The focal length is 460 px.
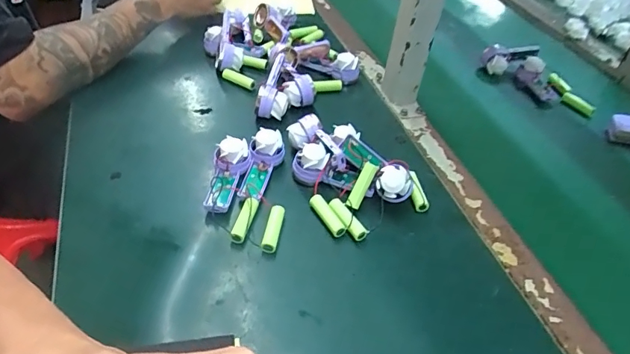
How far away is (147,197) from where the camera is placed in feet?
1.589

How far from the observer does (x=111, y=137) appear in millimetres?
548

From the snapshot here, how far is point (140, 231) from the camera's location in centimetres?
44.9

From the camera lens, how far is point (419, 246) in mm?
462

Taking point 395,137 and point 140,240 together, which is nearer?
point 140,240

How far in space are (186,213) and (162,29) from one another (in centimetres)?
43.7

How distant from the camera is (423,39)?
587 mm

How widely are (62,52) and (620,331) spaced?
0.822 m

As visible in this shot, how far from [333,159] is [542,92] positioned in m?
0.381

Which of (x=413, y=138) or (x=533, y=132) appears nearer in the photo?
(x=413, y=138)

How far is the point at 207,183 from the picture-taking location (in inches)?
19.17

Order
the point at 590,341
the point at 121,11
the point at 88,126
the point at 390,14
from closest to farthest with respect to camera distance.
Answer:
1. the point at 590,341
2. the point at 88,126
3. the point at 121,11
4. the point at 390,14

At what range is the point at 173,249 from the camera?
43.2 centimetres

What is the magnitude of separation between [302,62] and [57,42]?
0.332 metres

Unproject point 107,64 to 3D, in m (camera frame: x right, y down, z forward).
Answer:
(-0.292, -0.158, 0.646)

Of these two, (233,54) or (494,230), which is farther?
(233,54)

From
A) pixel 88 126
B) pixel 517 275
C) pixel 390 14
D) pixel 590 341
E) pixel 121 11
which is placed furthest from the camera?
pixel 390 14

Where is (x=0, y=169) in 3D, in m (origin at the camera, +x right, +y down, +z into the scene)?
(-0.464, -0.012, 0.677)

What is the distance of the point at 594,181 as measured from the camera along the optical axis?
0.569 meters

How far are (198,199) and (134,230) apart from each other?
6.7cm

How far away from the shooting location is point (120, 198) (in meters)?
0.480

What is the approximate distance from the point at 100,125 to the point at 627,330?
2.395 feet

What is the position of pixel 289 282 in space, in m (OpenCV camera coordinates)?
(-0.023, 0.097, 0.422)
